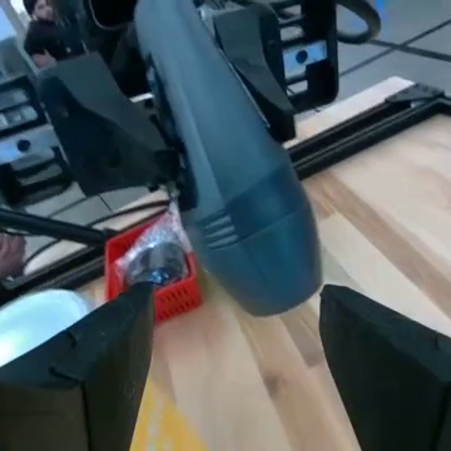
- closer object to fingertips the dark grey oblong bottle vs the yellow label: the dark grey oblong bottle
